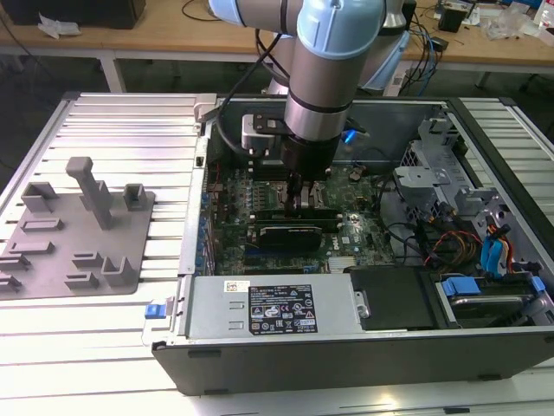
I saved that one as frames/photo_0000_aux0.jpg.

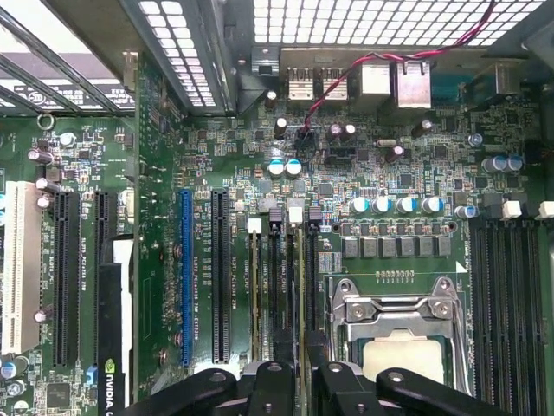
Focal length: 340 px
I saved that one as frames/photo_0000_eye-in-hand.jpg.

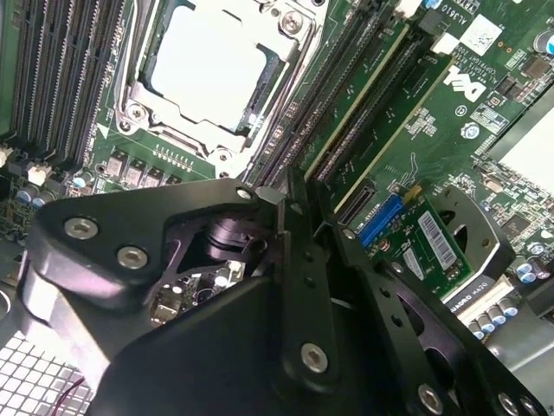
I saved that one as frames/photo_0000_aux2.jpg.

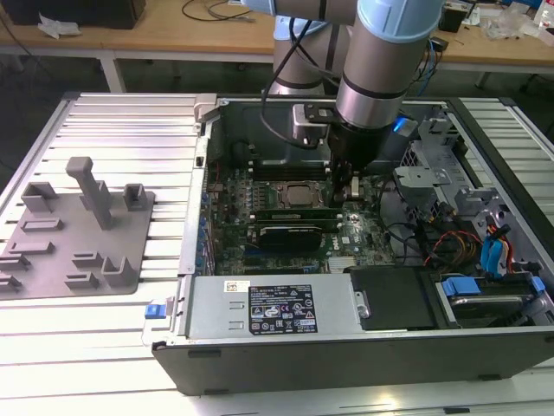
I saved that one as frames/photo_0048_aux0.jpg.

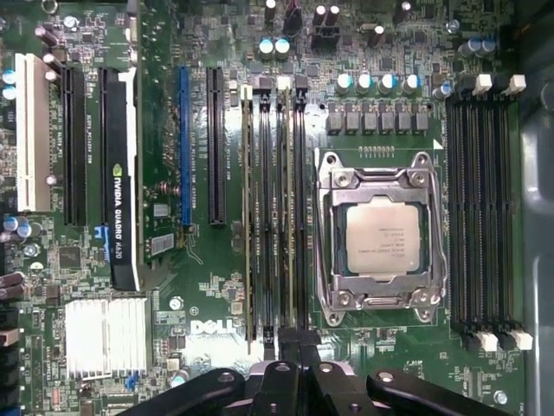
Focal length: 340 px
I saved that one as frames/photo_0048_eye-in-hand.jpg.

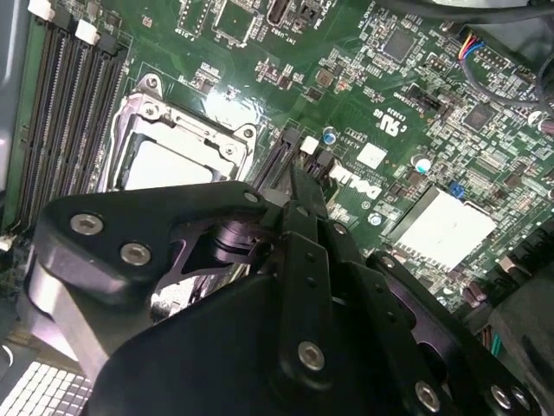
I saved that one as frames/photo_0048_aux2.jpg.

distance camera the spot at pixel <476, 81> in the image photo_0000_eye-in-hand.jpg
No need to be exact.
Roughly 7 inches.
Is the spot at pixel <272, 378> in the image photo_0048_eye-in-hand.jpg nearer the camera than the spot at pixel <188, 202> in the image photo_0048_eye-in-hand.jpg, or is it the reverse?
The spot at pixel <272, 378> in the image photo_0048_eye-in-hand.jpg is nearer the lens.
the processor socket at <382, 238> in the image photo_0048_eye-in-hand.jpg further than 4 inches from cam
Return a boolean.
true
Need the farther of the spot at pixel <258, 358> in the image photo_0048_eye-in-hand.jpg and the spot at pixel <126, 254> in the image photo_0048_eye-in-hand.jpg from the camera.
Farther: the spot at pixel <258, 358> in the image photo_0048_eye-in-hand.jpg
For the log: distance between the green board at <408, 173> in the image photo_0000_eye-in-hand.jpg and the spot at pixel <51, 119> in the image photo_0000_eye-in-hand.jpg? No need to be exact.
Approximately 8 inches.
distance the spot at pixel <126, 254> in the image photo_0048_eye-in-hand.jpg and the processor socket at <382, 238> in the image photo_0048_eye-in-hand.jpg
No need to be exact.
Roughly 5 inches.
